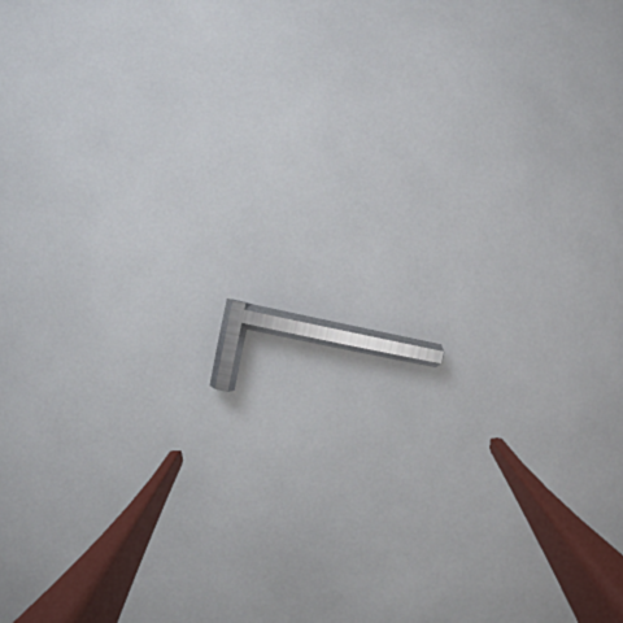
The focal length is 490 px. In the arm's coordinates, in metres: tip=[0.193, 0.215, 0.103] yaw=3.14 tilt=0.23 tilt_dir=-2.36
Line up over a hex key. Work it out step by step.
Hex key: at (309, 332)
Spot straight below the gripper: (314, 411)
Offset right in the picture ≈ -0.001 m
Offset up in the picture ≈ 0.030 m
Picture right, in the arm's axes = (cos(yaw), sin(yaw)) = (cos(3.14), sin(3.14)) = (-1.000, 0.002)
Picture up, in the arm's axes = (-sin(yaw), cos(yaw)) = (-0.002, -1.000)
Move = offset right · picture right + offset up · picture up = -0.001 · (-1.000, 0.002) + 0.030 · (-0.002, -1.000) = (0.001, -0.030) m
Target = tip + move = (0.193, 0.215) + (0.001, -0.030) = (0.194, 0.185) m
Distance to move = √(0.001² + (-0.030)²) = 0.030 m
Already lined up (within 0.02 m)? 0.030 ≥ 0.02, so no
